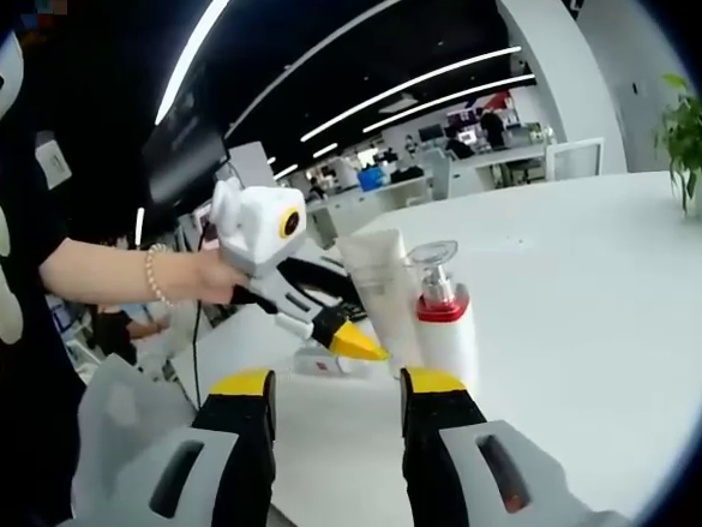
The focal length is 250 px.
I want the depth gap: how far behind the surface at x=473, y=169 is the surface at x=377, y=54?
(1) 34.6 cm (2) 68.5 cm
(2) 68.5 cm
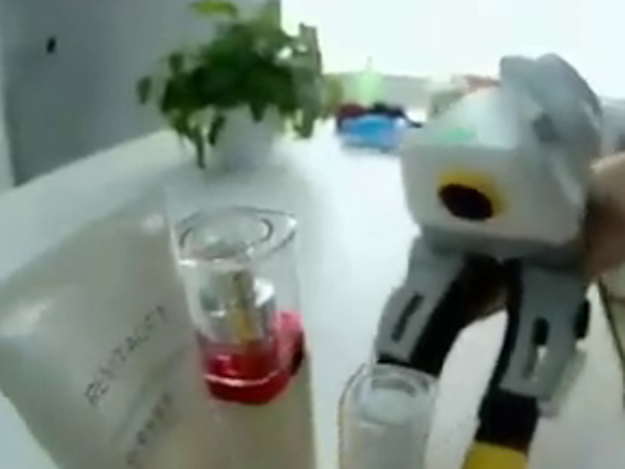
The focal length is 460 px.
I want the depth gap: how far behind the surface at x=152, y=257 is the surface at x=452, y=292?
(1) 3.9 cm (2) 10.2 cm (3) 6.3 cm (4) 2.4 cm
(2) 10.2 cm
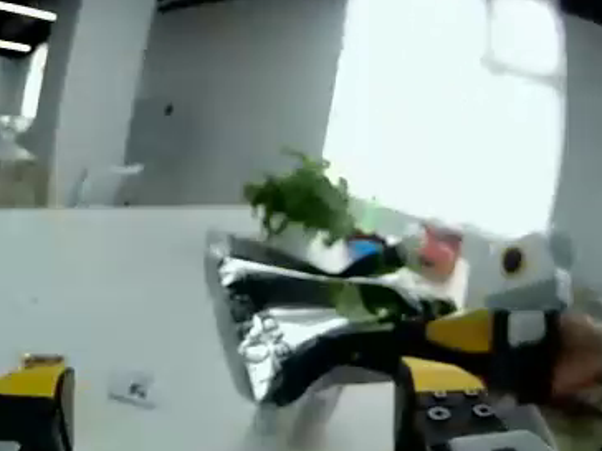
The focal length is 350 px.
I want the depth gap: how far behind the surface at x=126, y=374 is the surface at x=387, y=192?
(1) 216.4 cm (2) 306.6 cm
(1) 216.4 cm
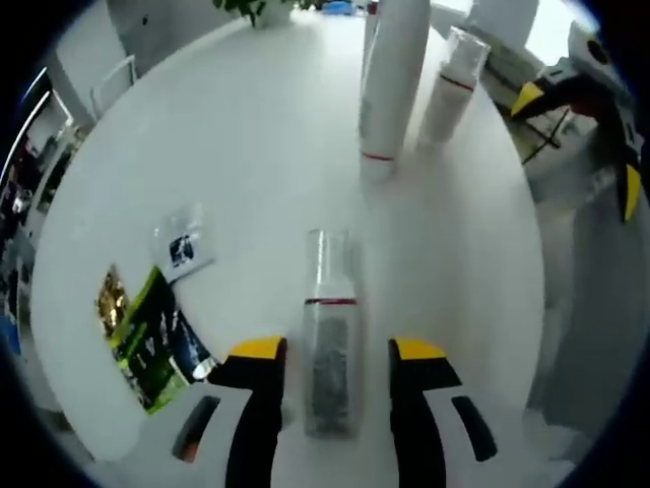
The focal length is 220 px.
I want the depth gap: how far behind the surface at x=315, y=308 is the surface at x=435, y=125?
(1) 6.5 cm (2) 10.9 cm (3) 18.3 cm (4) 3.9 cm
(4) 3.9 cm
